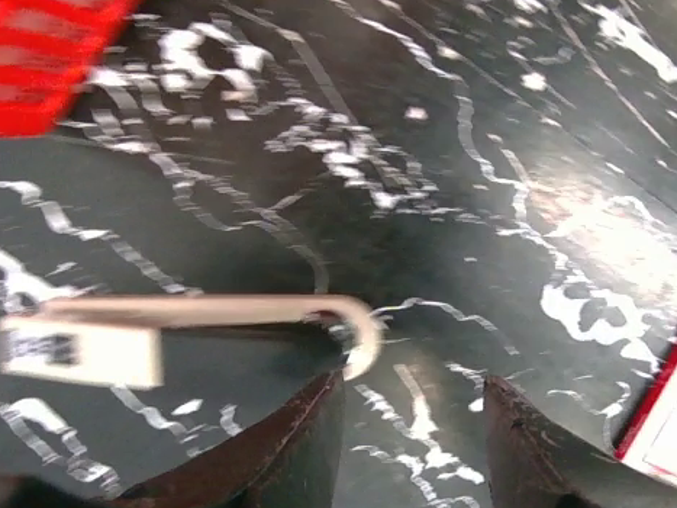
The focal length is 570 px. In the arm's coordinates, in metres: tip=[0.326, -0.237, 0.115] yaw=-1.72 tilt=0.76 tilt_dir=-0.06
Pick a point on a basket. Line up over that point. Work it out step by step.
Basket: at (39, 16)
Going straight down, the gripper lands at: (432, 330)
Gap right in the image ≈ -0.132 m
Gap up in the image ≈ 0.113 m
Image right, in the arm's axes = (cos(yaw), sin(yaw)) = (cos(-1.72), sin(-1.72)) = (-0.149, -0.989)
Image up, in the arm's axes = (-sin(yaw), cos(yaw)) = (0.989, -0.149)
Move = gap right · image right + gap up · image up = -0.132 · (-0.149, -0.989) + 0.113 · (0.989, -0.149) = (0.131, 0.114) m
New position = tip + move = (0.326, -0.237) + (0.131, 0.114) = (0.457, -0.123) m
Distance to move = √(0.131² + 0.114²) = 0.174 m
Lined up to begin with (within 0.02 m)? 0.174 ≥ 0.02, so no
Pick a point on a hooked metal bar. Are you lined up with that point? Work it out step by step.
Hooked metal bar: at (199, 311)
Going straight down, the gripper lands at: (432, 330)
Gap right in the image ≈ -0.093 m
Gap up in the image ≈ 0.009 m
Image right, in the arm's axes = (cos(yaw), sin(yaw)) = (cos(-1.72), sin(-1.72)) = (-0.149, -0.989)
Image up, in the arm's axes = (-sin(yaw), cos(yaw)) = (0.989, -0.149)
Move = gap right · image right + gap up · image up = -0.093 · (-0.149, -0.989) + 0.009 · (0.989, -0.149) = (0.023, 0.091) m
New position = tip + move = (0.326, -0.237) + (0.023, 0.091) = (0.349, -0.146) m
Distance to move = √(0.023² + 0.091²) = 0.094 m
Lined up (within 0.02 m)? 0.094 ≥ 0.02, so no
